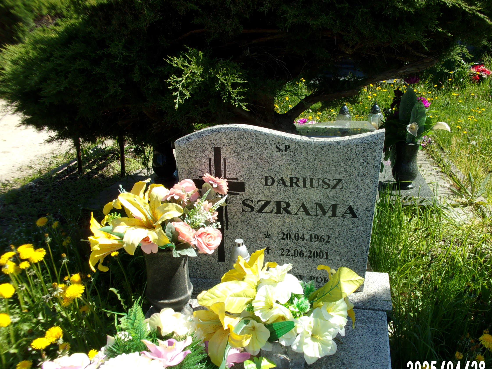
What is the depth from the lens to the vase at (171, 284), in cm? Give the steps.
Edge pixels: (159, 251), (159, 312)
True size across the line of sight ~ 18.1 cm
Apparent size = 312 - 251 = 61 px
Focal length ~ 460 px
Depth = focal length * true size / apparent size = 460 * 18.1 / 61 = 136.5 cm
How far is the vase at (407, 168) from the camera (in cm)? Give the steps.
Edge pixels: (407, 143), (400, 189)
True size across the line of sight ~ 24.1 cm
Apparent size = sqrt((407 - 400)**2 + (189 - 143)**2) = 47 px
Depth = focal length * true size / apparent size = 460 * 24.1 / 47 = 235.9 cm
